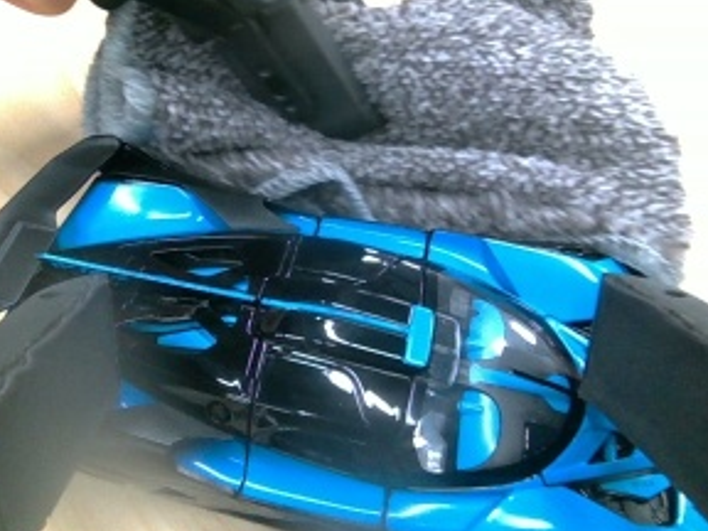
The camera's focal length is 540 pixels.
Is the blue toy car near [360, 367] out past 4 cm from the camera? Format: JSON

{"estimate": true}

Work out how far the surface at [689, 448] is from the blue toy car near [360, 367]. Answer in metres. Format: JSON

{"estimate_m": 0.047}

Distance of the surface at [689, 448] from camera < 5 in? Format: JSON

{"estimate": true}

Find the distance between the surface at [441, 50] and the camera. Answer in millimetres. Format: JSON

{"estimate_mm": 120}

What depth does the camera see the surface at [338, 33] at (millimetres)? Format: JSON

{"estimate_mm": 118}

